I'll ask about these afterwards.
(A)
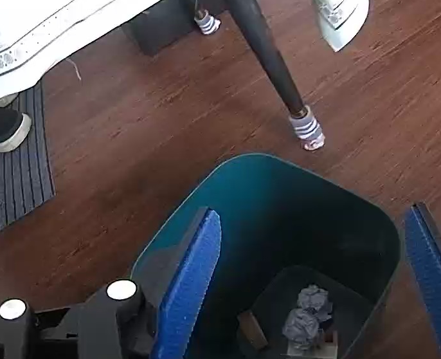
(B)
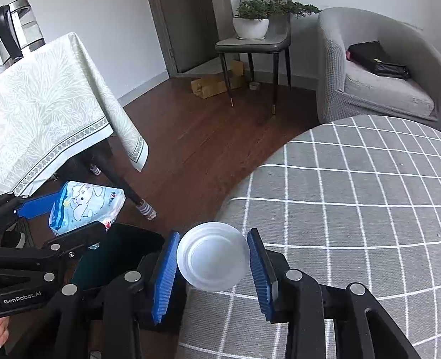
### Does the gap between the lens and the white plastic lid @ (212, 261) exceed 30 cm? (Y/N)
N

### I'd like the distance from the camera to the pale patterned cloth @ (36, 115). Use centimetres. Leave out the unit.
33.9

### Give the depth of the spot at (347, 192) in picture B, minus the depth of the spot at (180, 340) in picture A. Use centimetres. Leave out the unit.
8.5

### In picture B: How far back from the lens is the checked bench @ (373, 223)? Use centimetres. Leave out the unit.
14.5

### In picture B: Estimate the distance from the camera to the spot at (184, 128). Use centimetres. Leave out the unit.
128.9

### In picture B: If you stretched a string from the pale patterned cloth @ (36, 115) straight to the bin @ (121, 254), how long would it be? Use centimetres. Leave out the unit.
42.9

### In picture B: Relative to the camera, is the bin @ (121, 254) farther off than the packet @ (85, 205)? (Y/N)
Y

